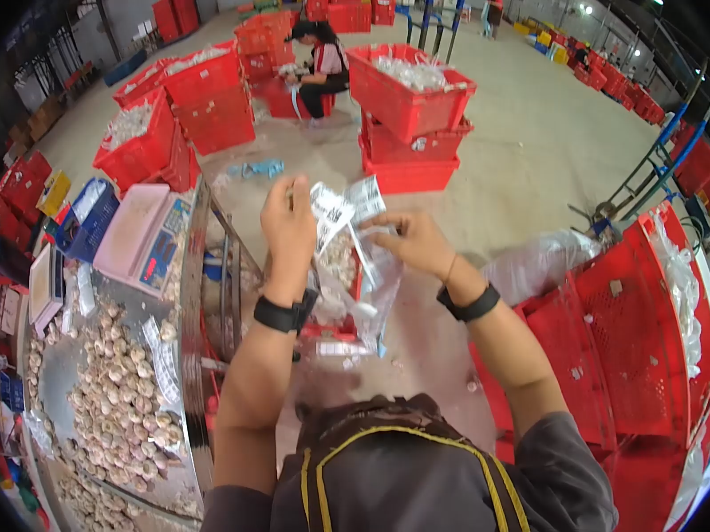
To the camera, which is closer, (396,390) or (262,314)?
(262,314)

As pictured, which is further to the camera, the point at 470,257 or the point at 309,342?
the point at 470,257

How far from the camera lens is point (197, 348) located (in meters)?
0.664

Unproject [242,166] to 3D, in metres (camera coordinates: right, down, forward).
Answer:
(-0.861, -0.762, 1.871)

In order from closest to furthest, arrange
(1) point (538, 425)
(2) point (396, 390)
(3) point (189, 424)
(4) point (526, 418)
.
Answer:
(1) point (538, 425) → (4) point (526, 418) → (3) point (189, 424) → (2) point (396, 390)

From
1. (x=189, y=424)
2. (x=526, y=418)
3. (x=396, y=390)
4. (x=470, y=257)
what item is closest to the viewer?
(x=526, y=418)

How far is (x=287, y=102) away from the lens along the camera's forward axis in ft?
6.716

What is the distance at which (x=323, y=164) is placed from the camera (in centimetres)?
201.6

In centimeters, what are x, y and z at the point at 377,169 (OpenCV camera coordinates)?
(13.6, -58.9, 158.5)

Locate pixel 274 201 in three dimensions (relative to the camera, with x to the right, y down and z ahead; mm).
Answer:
(-96, -77, 311)

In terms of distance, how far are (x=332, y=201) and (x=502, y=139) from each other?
2922 millimetres

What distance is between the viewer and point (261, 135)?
2.132m

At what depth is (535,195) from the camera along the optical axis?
6.459 feet

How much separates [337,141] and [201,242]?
1.718 meters

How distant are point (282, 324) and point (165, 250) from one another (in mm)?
666

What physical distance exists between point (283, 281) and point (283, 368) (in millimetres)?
108

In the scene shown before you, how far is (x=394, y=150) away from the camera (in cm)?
145.1

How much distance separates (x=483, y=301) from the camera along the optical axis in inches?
12.08

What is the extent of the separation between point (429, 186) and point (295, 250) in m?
1.754

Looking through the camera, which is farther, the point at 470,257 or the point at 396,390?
the point at 470,257

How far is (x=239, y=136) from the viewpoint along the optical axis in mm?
1963

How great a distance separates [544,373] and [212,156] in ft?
7.995

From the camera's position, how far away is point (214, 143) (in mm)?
1985
